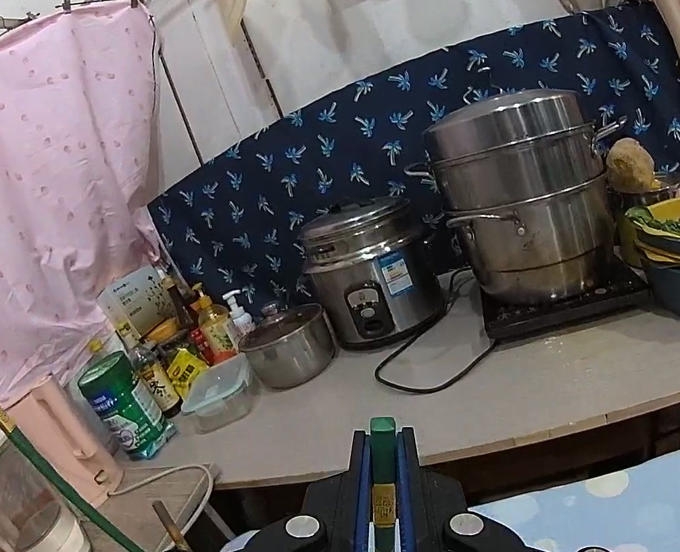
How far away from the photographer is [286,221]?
3.518 feet

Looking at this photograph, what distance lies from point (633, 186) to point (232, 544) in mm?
867

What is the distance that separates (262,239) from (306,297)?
20.4cm

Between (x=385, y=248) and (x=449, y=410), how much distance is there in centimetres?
32.0

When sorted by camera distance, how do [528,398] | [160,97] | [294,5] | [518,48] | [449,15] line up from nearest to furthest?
[528,398], [518,48], [449,15], [294,5], [160,97]

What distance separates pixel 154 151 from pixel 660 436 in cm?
144.8

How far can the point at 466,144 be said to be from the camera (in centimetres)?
57.0

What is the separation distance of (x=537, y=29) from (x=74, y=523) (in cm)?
131.3

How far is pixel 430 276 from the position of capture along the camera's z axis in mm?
807

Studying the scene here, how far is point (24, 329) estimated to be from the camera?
693mm

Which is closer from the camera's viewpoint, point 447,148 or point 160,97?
point 447,148

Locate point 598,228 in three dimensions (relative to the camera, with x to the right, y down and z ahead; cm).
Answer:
(39.2, -8.7, 55.5)

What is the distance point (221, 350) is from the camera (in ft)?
3.21

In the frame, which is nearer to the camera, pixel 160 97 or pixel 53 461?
pixel 53 461

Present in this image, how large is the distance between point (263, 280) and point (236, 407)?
0.50 m

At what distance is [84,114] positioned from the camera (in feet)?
2.96

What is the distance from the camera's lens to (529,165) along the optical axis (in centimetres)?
52.8

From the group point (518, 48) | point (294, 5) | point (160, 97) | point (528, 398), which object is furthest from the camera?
point (160, 97)

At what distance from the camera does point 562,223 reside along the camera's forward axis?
0.54m

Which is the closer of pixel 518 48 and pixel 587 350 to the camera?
pixel 587 350

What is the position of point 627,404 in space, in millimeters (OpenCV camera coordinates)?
(330, 138, 382)

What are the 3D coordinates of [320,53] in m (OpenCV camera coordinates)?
(-0.064, -0.597, 1.005)

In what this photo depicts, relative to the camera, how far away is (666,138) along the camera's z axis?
0.65 meters
